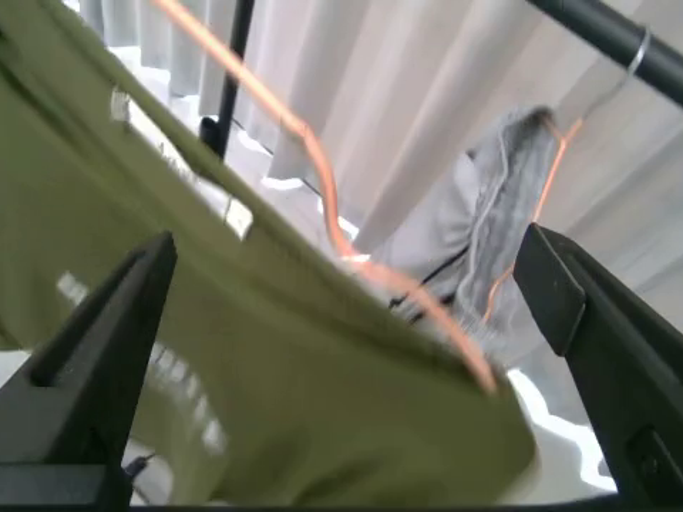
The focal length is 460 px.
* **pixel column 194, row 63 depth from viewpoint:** 161.6 centimetres
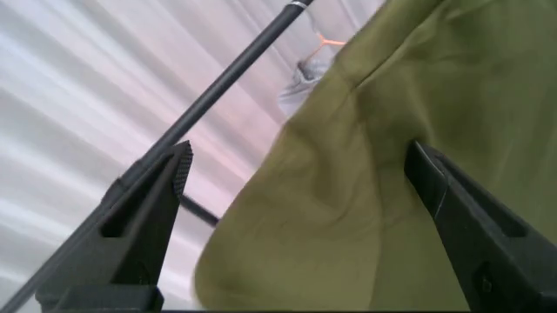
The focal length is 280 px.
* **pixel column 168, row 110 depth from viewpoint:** 102.3 centimetres
